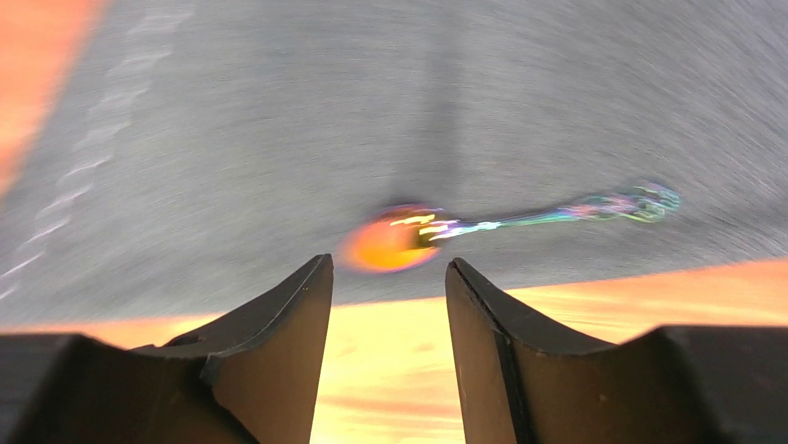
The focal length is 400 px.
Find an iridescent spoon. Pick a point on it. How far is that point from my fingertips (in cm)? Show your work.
Where the fingertips would meet: pixel (387, 266), depth ~ 14.9 cm
Iridescent spoon: pixel (392, 244), depth ~ 21.6 cm
Forward = object depth - fingertip depth = 21.6 - 14.9 = 6.7 cm
Right of the fingertips ~ 0.2 cm
Down from the fingertips ~ -0.4 cm
Distance = sqrt(forward**2 + right**2 + down**2) = sqrt(6.7**2 + 0.2**2 + (-0.4)**2) = 6.7 cm
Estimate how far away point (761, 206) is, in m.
0.20
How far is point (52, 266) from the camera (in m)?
0.24
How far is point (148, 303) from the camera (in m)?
0.24
